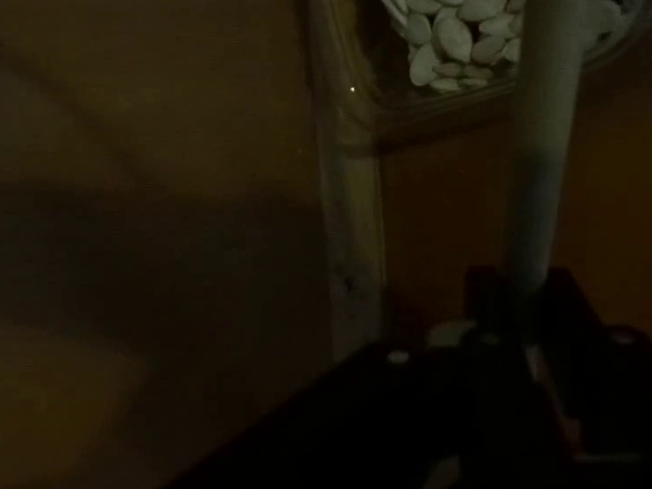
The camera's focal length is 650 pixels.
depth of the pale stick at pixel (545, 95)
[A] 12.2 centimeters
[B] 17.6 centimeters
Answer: [A]
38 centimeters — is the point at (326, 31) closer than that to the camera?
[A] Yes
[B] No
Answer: [A]
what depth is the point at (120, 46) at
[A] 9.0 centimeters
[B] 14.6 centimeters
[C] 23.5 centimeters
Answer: [C]
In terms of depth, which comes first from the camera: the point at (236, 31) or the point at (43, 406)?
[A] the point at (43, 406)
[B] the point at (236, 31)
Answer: [A]
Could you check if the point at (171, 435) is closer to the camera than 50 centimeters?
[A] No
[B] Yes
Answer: [B]
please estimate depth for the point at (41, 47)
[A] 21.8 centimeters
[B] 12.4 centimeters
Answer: [A]
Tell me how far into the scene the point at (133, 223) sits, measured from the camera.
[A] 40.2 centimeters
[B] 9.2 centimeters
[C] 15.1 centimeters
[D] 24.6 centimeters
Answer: [D]
